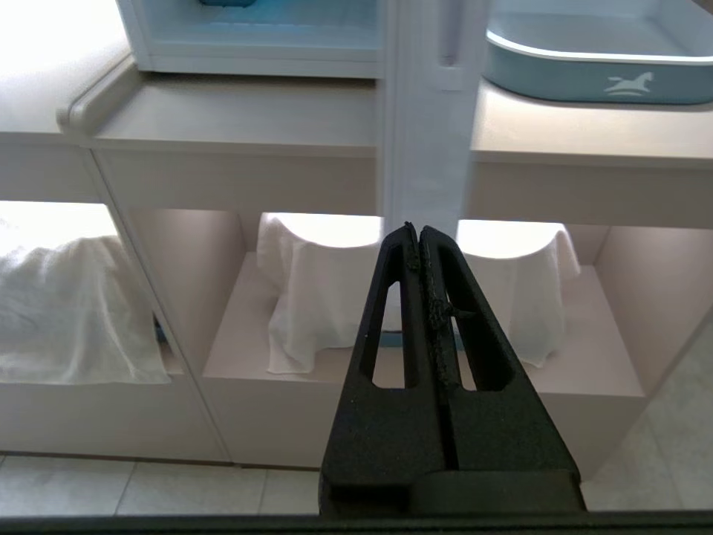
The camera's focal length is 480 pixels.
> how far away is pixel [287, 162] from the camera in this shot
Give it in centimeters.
54.9 centimeters from the camera.
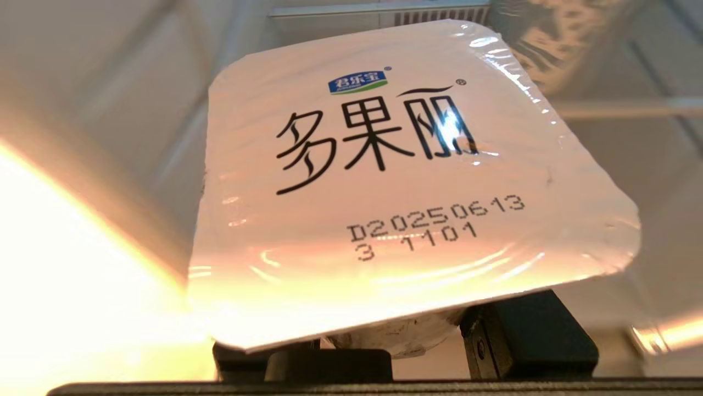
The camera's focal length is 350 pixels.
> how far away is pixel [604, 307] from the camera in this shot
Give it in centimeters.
29.1 centimeters from the camera.
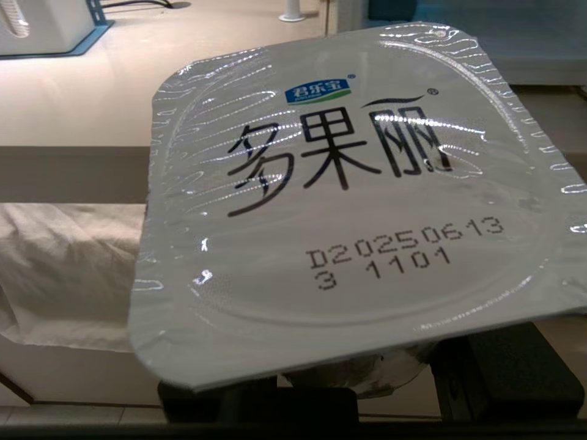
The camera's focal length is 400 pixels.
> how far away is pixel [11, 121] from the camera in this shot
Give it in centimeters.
55.8 centimeters from the camera.
